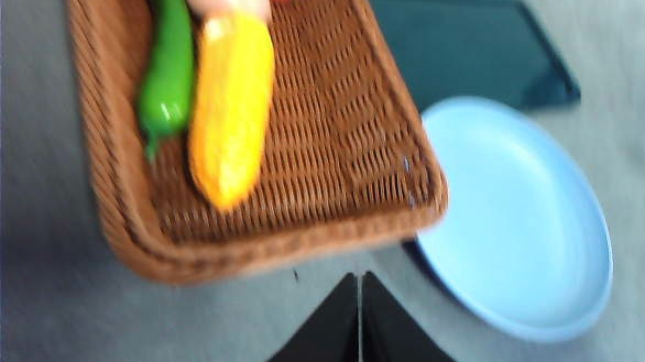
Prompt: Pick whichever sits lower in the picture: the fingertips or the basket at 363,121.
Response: The fingertips

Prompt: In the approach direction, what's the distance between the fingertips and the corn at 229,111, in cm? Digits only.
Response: 17.1

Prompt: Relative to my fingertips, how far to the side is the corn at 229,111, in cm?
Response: 7.5 to the left

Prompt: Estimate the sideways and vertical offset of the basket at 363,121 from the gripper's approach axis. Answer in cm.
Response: 0.1 to the right; 2.4 down

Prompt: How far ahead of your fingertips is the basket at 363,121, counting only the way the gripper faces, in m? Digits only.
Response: 0.240

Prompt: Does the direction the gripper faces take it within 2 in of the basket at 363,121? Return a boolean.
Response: True

